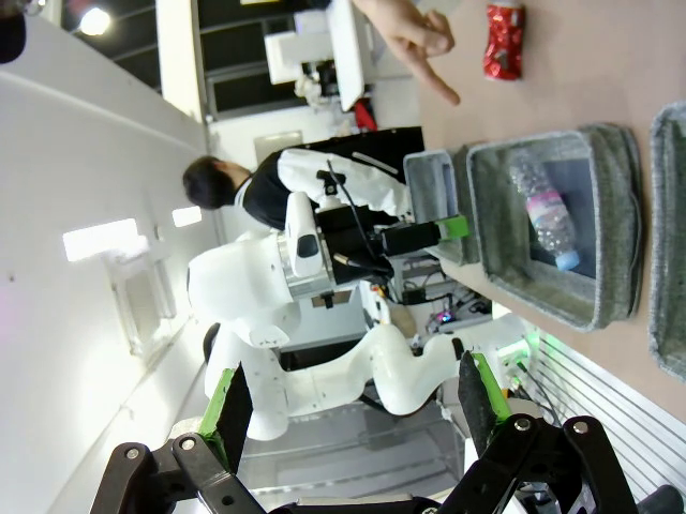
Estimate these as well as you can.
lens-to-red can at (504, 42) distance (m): 0.47
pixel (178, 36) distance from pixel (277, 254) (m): 5.61
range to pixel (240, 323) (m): 0.47
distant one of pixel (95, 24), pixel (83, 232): pixel (95, 24)
